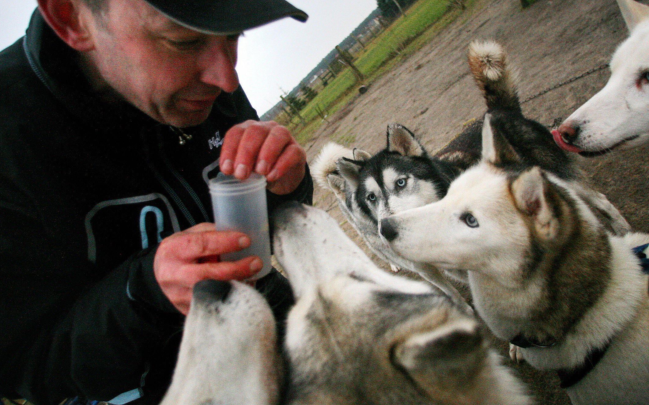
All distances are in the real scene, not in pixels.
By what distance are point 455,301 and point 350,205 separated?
2734mm

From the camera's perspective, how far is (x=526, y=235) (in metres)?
1.58

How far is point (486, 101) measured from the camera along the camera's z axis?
3451mm

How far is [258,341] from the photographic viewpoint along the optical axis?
1.23 meters

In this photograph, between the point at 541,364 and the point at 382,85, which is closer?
the point at 541,364

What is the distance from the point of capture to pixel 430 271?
10.2 ft

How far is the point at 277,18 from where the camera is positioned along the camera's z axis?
1.34 metres

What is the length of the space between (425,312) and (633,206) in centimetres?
279

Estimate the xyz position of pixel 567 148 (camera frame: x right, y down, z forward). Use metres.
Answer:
(1.48, -0.33, 2.03)

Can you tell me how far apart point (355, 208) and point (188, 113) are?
8.43 feet

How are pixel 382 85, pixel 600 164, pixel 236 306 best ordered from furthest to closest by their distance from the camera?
pixel 382 85, pixel 600 164, pixel 236 306

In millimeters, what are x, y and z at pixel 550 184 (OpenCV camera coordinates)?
(1073, -85, 1586)

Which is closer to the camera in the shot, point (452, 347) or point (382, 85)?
point (452, 347)

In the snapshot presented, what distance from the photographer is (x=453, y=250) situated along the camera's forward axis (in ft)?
5.76

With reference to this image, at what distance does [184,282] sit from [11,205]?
0.70 metres

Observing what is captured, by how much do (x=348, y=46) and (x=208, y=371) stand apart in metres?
61.3

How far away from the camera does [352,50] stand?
1809 inches

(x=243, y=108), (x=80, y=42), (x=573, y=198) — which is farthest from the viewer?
(x=243, y=108)

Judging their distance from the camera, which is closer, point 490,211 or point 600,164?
point 490,211

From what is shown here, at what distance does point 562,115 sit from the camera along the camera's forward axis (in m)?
4.02

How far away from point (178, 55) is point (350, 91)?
23322 mm

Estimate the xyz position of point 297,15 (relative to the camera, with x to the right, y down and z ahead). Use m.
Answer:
(-0.10, -0.75, 1.47)

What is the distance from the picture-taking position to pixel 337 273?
1330 mm
